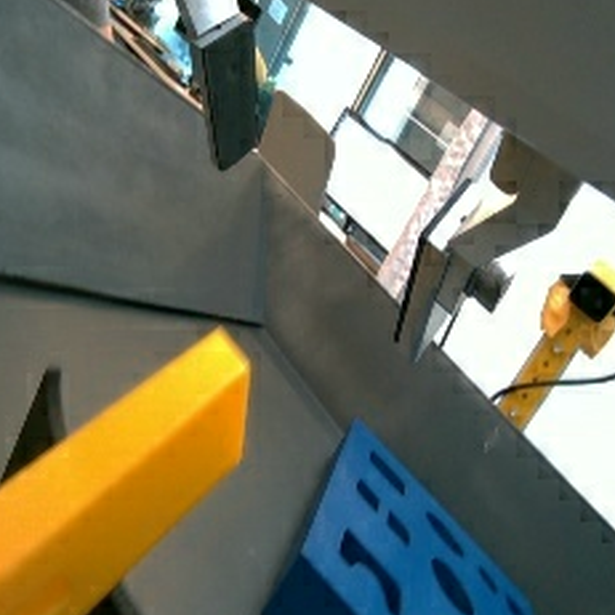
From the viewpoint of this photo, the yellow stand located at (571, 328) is 52.4 cm away.
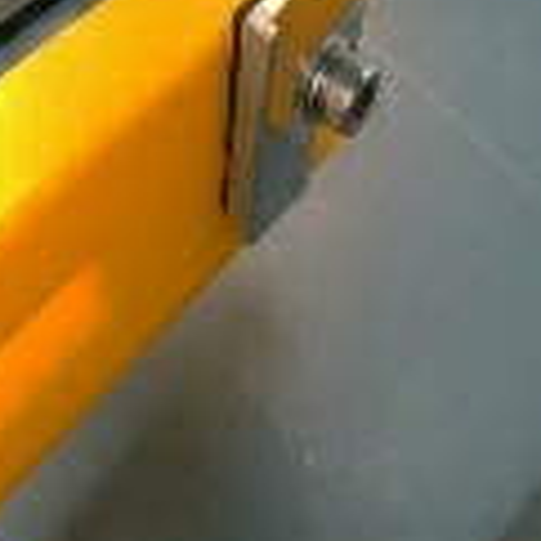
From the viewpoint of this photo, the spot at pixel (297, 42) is 12.4 cm away.
